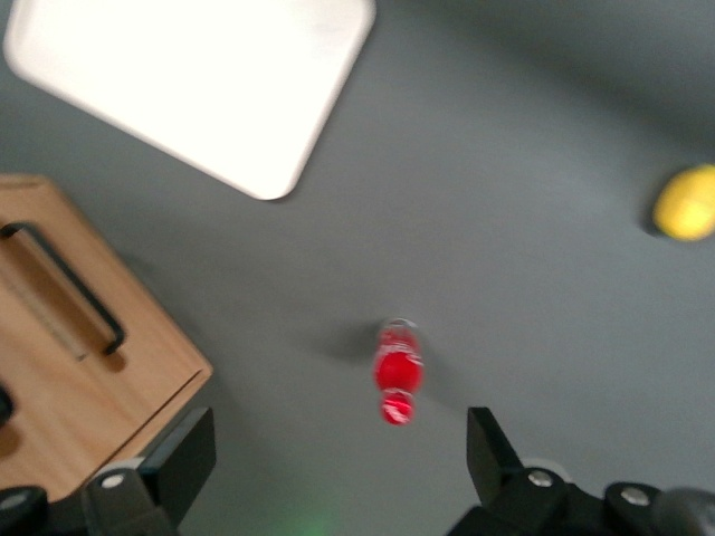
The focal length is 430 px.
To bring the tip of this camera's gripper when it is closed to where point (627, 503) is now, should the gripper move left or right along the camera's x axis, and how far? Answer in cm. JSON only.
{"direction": "right", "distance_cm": 6.4}

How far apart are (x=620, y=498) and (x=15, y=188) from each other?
0.65m

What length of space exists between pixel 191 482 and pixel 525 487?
0.304 feet

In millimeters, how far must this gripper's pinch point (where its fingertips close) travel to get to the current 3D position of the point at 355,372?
450

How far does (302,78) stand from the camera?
511 millimetres

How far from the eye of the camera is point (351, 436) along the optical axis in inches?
24.35

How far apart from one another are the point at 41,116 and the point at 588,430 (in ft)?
2.74

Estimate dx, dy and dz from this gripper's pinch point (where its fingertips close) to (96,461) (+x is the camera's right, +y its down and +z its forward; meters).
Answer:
(-0.229, 0.120, 0.227)

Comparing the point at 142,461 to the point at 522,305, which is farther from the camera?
the point at 522,305

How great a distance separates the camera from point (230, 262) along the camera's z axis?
57.2cm

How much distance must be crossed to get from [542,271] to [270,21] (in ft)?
1.47

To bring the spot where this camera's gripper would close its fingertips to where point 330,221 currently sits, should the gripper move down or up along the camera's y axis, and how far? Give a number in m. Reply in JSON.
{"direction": "up", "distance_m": 0.113}

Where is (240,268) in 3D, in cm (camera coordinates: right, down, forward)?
(-16.2, 0.0, 57.3)

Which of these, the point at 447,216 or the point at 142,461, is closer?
the point at 142,461

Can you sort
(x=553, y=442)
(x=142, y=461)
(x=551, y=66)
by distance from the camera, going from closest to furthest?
(x=142, y=461), (x=551, y=66), (x=553, y=442)

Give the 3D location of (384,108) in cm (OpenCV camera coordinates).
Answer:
(2.7, -19.1, 51.3)

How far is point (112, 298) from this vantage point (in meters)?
0.53

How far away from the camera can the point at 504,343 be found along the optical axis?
571 millimetres

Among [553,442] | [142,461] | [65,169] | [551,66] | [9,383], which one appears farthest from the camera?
[553,442]

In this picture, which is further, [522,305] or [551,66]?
[522,305]

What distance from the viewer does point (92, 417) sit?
0.41 metres

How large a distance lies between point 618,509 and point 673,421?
2.098 ft

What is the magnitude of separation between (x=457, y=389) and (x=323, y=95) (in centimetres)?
42.0

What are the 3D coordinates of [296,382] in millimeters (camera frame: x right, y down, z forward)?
(-93, 161, 606)

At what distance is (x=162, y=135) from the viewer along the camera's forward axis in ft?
1.76

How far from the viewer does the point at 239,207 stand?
0.55 meters

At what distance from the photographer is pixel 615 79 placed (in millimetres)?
489
